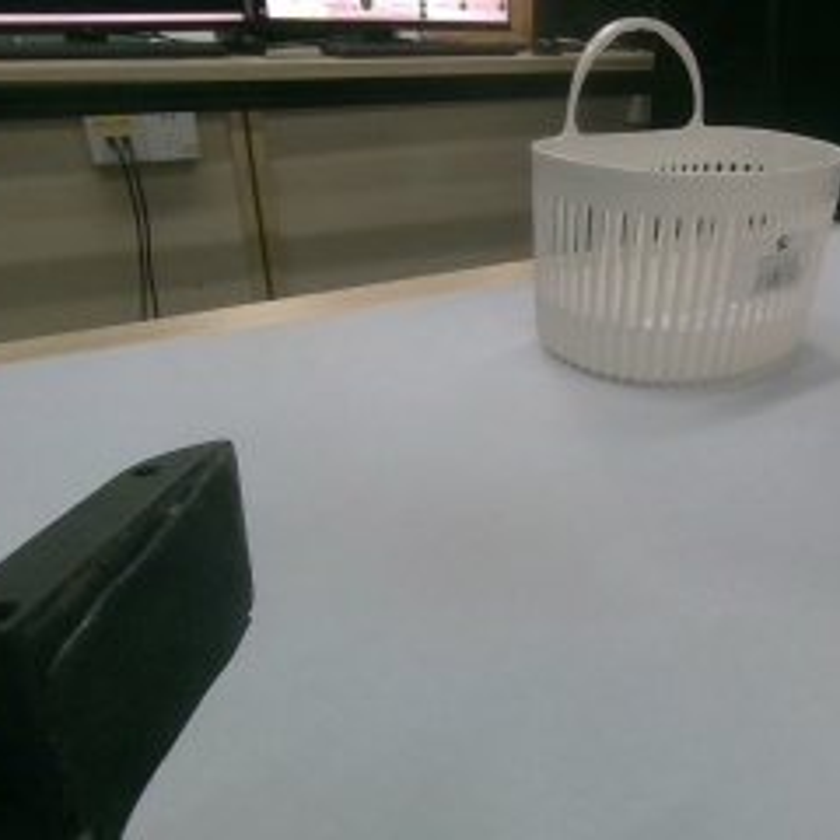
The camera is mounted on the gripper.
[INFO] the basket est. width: 13.8 centimeters
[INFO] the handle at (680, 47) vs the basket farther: The handle
